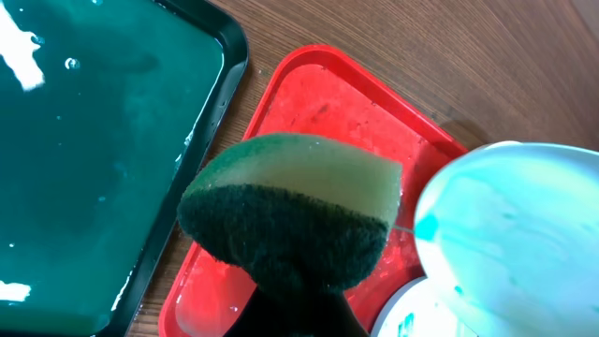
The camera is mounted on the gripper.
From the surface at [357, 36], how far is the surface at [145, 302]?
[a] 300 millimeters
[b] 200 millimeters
a

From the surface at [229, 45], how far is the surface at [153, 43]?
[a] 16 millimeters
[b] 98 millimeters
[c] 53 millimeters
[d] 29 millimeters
c

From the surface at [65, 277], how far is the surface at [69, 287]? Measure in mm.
9 millimeters

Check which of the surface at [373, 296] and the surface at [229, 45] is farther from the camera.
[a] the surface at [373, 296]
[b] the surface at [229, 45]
a

